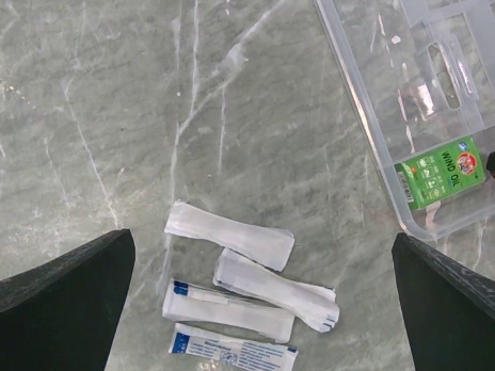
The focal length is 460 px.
Q1. In top-left-origin pixel coordinates, would checking whether the y of the green packet at <443, 172> is below the y of the lid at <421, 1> numerically return true?
A. yes
B. no
A1. B.

Q2. Which vertical edge of the picture, right or left, is nearest to the lid?
A. left
B. right
A2. B.

Q3. If this photo were flipped left-to-right, on which side would the lid appear, right or left?
A. right
B. left
A3. B.

Q4. Sliding a ruler held flat across the picture from its top edge downward, which of the lid or the green packet at <443, 172> does the ruler reach first?
A. the green packet
B. the lid
A4. B.

Q5. To set a sponge in the opposite half of the image from the green packet at <443, 172>, should the robot put it in the right or left half?
A. left
B. right
A5. A.

